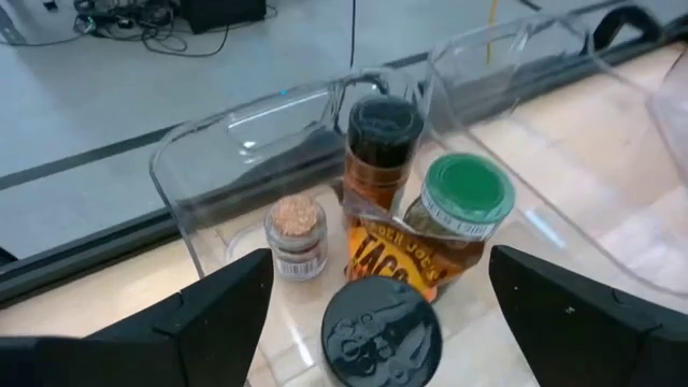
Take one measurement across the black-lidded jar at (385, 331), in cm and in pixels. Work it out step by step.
Real span ≈ 4.4 cm
Opposite edges: (321, 331), (440, 331)
Span in the image = 440 - 321 = 119 px
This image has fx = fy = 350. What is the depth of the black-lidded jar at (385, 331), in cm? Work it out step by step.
Distance from the camera = focal length * real span / span in the image = 350 * 4.4 / 119 = 12.9 cm
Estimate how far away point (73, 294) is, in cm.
24.2
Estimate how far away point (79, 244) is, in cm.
24.7
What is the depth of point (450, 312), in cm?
24.7
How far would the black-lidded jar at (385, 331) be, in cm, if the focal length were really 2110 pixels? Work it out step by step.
Distance from the camera = focal length * real span / span in the image = 2110 * 4.4 / 119 = 78.0 cm
